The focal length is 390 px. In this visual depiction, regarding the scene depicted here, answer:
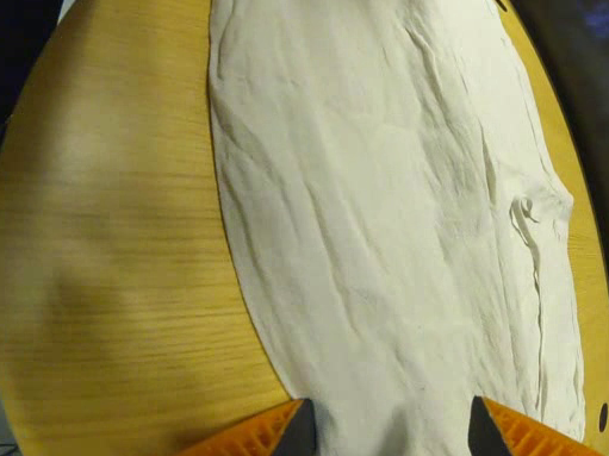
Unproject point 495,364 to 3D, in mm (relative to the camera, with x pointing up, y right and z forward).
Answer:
(-98, 116, 202)

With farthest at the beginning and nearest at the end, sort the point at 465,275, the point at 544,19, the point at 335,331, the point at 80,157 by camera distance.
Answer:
the point at 544,19
the point at 465,275
the point at 335,331
the point at 80,157

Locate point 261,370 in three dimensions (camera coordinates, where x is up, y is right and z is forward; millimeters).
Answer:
(-61, -18, 136)

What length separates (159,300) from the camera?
0.12 m

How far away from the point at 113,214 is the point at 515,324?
0.24 metres

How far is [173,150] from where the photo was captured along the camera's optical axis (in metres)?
0.14

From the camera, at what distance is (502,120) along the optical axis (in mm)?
335

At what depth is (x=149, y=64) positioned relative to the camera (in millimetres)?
138

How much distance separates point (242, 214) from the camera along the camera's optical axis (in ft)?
0.48

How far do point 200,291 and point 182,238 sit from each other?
0.02m

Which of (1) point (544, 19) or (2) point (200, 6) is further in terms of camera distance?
(1) point (544, 19)

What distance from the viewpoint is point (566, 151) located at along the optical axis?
511mm

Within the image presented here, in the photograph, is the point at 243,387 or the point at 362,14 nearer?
the point at 243,387

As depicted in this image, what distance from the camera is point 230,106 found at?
15.3 cm

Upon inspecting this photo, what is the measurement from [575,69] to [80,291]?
796 millimetres

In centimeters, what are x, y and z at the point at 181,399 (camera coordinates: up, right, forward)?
(-6.5, -4.6, 11.7)

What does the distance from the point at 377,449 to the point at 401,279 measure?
0.312ft

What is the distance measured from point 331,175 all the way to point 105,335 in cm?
12.1

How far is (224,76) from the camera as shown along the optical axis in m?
0.15

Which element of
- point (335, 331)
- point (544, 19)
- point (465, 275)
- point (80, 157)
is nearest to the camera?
point (80, 157)

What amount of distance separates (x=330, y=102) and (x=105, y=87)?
0.11m

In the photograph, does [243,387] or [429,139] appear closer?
[243,387]

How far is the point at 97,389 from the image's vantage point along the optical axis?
0.334 ft
